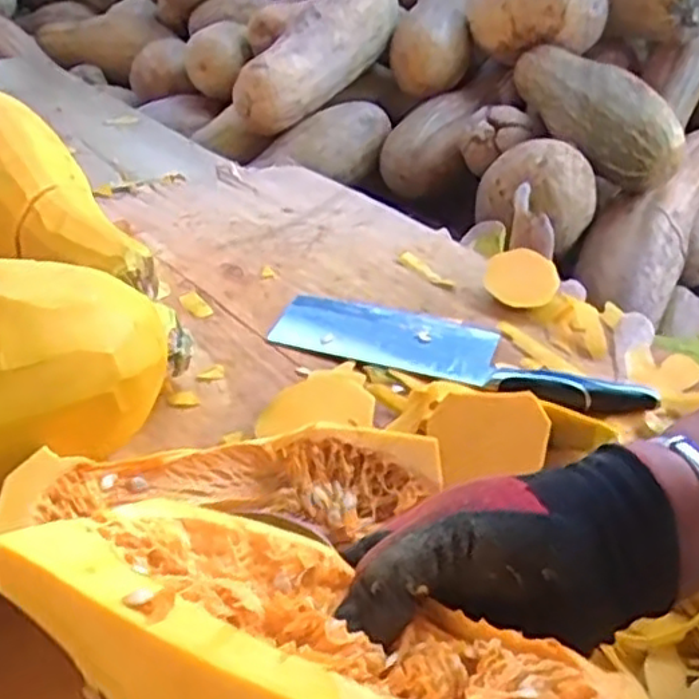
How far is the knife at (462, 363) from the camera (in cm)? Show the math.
Edges: (281, 316), (658, 397)
True span across the view ≈ 30.1 cm
Apparent span = √((658 − 281)² + (397 − 316)²) = 386 px
Focal length ≈ 790 px
Distance = focal length × true span ÷ apparent span = 790 × 30.1 ÷ 386 = 61.6 cm
